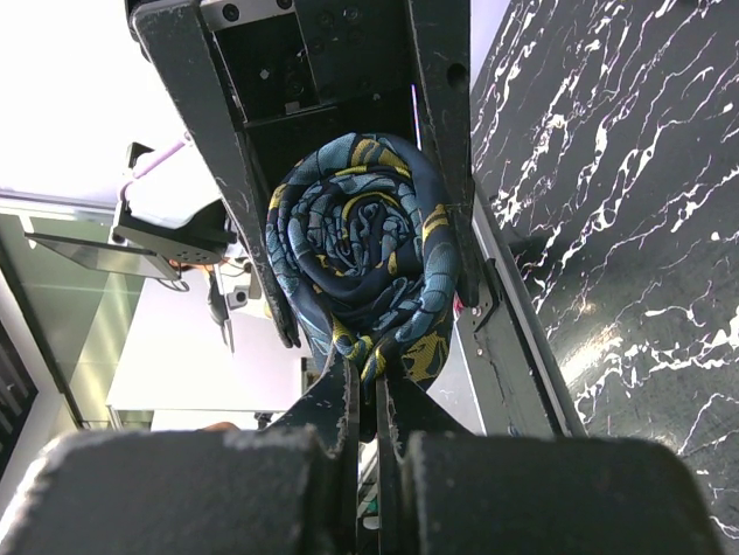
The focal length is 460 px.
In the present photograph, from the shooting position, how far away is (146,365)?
232.1cm

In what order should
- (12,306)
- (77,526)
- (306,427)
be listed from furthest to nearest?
(12,306), (306,427), (77,526)

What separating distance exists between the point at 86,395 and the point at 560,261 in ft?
15.39

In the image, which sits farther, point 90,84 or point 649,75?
point 90,84

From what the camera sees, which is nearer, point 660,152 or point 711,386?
point 711,386

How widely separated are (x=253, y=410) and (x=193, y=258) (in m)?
2.06

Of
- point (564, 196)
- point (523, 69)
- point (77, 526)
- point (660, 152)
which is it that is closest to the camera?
point (77, 526)

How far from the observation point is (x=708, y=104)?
331mm

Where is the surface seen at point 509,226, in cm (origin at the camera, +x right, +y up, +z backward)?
(17.9, 6.5, -58.2)

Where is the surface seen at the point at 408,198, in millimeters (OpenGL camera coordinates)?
(12, 25, -148)

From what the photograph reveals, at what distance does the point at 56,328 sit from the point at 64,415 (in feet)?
3.80

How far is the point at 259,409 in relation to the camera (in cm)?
240.5

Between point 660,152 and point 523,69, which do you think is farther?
point 523,69

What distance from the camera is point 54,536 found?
30 millimetres

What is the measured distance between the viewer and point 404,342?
0.422 feet

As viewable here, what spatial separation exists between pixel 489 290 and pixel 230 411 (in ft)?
6.88

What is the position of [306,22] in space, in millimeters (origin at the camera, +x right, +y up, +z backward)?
(-22, 89, -159)

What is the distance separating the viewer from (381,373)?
0.11 m

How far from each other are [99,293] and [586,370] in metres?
3.36

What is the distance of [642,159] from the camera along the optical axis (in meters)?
0.38

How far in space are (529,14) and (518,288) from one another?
350 mm

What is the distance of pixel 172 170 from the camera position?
1.289 ft

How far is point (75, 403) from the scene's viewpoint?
4.15 metres
